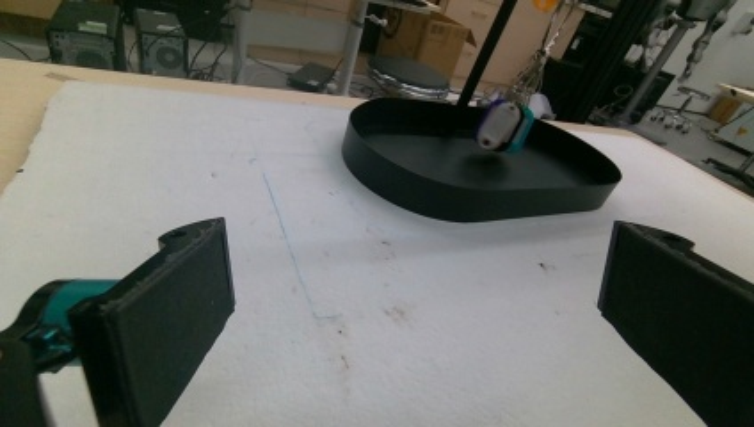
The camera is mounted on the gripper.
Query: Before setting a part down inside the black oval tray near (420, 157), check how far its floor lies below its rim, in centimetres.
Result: ~3.0 centimeters.
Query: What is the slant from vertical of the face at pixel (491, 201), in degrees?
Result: ~0 deg.
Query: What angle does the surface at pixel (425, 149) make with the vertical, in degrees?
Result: ~89 deg.
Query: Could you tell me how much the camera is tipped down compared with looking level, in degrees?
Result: ~34 deg.
